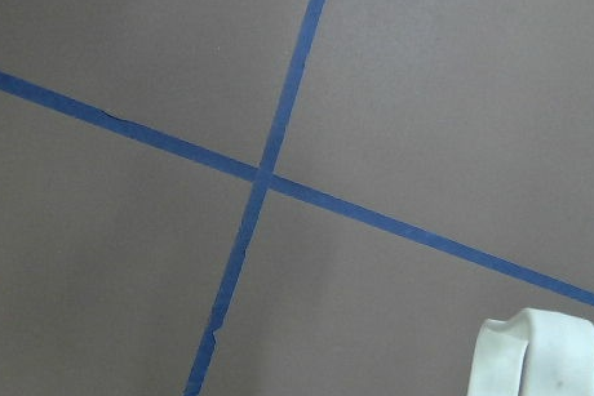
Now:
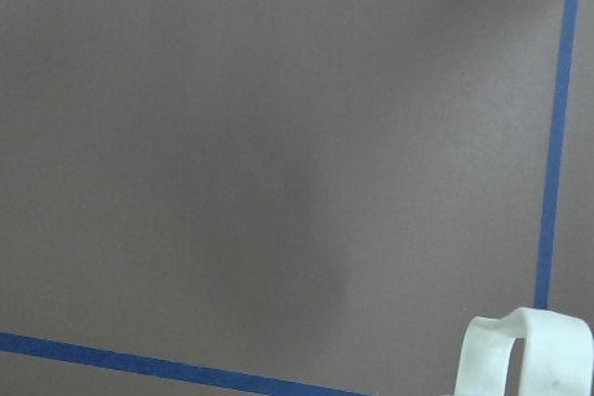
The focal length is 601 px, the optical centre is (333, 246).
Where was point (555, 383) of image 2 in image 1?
moved
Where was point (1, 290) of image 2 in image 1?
out of view
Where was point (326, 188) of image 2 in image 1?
out of view
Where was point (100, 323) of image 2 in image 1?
out of view
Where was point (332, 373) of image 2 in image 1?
[56, 73]
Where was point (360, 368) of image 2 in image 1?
[89, 75]
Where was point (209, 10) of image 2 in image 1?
out of view
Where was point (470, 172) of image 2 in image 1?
out of view
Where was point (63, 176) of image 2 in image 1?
out of view
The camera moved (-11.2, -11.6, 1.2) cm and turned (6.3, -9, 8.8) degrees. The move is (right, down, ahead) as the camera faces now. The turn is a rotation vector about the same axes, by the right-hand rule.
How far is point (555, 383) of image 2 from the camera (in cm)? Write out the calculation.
In image 1: it moved, so can't triangulate
Depth ≈ 17.8 cm
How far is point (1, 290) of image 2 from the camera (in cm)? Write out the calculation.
In image 1: out of view, so can't triangulate
Depth ≈ 33.9 cm
